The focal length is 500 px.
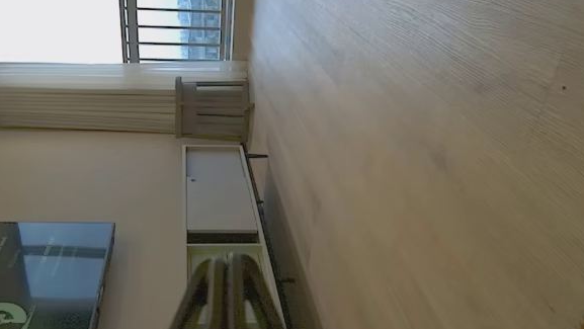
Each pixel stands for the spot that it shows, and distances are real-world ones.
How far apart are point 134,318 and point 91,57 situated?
2.88 m

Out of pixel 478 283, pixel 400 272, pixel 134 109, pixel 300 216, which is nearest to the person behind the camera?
pixel 478 283

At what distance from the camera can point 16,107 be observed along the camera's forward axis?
12.742ft

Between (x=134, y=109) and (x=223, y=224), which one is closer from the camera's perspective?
(x=223, y=224)

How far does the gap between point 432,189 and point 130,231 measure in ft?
6.63

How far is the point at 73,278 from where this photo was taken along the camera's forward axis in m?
2.17

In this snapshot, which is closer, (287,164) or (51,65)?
(287,164)

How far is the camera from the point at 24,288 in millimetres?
2092

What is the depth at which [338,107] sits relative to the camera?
5.547 feet

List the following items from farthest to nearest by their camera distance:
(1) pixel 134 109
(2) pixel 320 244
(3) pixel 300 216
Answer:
(1) pixel 134 109, (3) pixel 300 216, (2) pixel 320 244

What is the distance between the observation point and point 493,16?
0.87m

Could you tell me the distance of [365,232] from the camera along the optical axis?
57.39 inches

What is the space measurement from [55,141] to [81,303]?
2.07 metres

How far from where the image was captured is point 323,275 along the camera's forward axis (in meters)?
1.89

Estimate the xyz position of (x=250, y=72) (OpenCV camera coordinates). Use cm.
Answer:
(-31.9, -68.9, 383.3)

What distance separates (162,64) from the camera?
13.259 ft

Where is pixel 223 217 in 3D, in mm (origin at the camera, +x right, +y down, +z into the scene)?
(-304, 236, 2189)

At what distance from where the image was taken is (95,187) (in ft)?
10.14

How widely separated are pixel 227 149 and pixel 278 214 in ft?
1.60

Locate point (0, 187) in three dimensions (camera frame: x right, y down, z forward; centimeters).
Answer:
(-190.2, 15.2, 306.1)

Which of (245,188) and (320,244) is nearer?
(320,244)

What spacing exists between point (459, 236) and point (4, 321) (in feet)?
5.99

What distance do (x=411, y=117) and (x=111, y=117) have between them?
3214 mm
